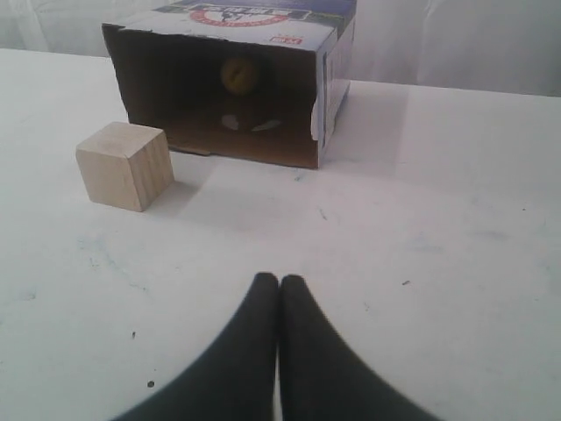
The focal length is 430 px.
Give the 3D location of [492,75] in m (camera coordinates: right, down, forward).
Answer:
(0.347, -0.190, 0.710)

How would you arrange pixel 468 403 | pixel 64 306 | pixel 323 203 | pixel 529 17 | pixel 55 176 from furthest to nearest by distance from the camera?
pixel 529 17 → pixel 55 176 → pixel 323 203 → pixel 64 306 → pixel 468 403

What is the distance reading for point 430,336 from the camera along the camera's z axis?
0.301 m

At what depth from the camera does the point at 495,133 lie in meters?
0.546

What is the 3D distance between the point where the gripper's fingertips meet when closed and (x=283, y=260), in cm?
24.6

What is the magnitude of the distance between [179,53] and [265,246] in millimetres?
334

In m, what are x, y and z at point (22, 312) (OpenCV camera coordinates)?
(-0.190, 0.089, 0.323)

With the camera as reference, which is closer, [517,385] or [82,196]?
[517,385]

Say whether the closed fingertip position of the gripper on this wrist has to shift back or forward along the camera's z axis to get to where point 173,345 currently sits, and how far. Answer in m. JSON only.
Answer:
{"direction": "forward", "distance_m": 0.178}

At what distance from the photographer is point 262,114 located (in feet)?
1.968

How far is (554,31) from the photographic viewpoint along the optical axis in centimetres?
65.0

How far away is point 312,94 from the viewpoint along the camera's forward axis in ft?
1.419

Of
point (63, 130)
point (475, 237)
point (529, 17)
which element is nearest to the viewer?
point (475, 237)

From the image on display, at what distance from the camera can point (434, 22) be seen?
2.282 ft

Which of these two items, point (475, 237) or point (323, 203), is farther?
point (323, 203)

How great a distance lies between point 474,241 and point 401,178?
0.362ft

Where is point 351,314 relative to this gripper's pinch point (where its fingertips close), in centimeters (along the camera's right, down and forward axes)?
(5.4, 5.7, 19.7)

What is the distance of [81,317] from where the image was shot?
320 millimetres

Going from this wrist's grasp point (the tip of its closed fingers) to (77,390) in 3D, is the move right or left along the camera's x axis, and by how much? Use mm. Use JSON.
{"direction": "left", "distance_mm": 125}

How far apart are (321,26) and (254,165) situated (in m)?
0.168

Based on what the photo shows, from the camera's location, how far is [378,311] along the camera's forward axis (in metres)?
0.318

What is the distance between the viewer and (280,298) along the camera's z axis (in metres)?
0.101

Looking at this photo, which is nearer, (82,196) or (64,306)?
(64,306)

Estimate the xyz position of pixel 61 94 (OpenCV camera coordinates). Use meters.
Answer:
(-0.340, -0.154, 0.682)

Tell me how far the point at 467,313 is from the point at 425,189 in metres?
0.160

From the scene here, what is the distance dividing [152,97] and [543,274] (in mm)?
459

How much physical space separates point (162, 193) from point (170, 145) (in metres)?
0.094
